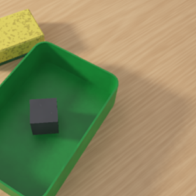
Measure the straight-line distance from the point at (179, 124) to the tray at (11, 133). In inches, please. 8.9 in
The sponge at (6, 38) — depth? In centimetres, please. 47.2 cm
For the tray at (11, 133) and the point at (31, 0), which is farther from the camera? the point at (31, 0)
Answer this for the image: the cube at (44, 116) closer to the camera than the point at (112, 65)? yes
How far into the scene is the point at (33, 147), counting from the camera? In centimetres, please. 42.2 cm
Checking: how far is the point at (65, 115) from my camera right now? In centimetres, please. 44.8 cm
